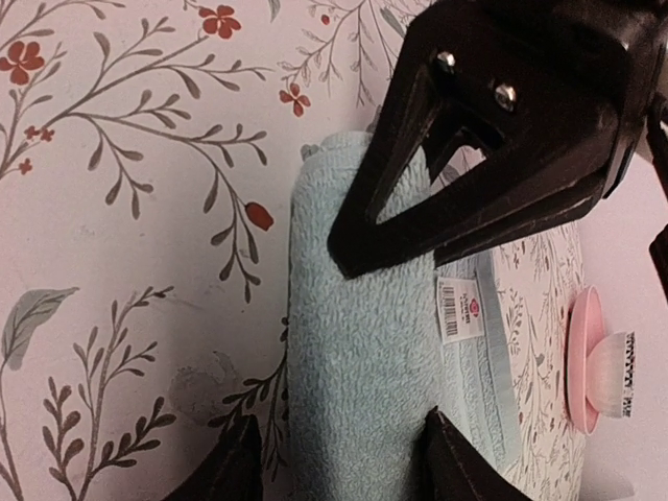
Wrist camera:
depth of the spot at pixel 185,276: 10 centimetres.
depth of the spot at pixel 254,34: 13 centimetres.
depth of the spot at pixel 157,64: 10 centimetres.
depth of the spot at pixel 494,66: 7 centimetres.
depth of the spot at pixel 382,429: 9 centimetres.
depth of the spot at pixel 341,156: 12 centimetres.
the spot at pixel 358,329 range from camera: 10 centimetres.
